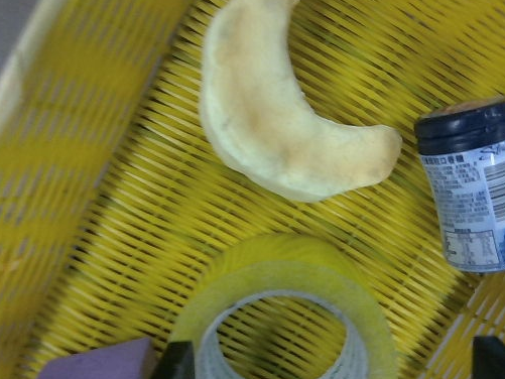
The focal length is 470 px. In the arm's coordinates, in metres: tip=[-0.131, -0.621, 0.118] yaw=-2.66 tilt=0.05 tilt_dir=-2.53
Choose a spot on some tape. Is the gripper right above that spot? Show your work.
Tape: pixel (274, 265)
Spot straight below the gripper: (317, 299)
Error right in the picture ≈ -0.019 m
Error up in the picture ≈ 0.015 m
Picture right, in the arm's axes = (cos(yaw), sin(yaw)) = (cos(-2.66), sin(-2.66)) = (-0.886, -0.463)
Picture up, in the arm's axes = (-sin(yaw), cos(yaw)) = (0.463, -0.886)
Move = error right × picture right + error up × picture up = -0.019 × (-0.886, -0.463) + 0.015 × (0.463, -0.886) = (0.024, -0.004) m
New position = tip + move = (-0.131, -0.621) + (0.024, -0.004) = (-0.107, -0.625) m
Length of the move = √(0.024² + (-0.004)²) = 0.024 m
Lined up (within 0.02 m)? 0.024 ≥ 0.02, so no
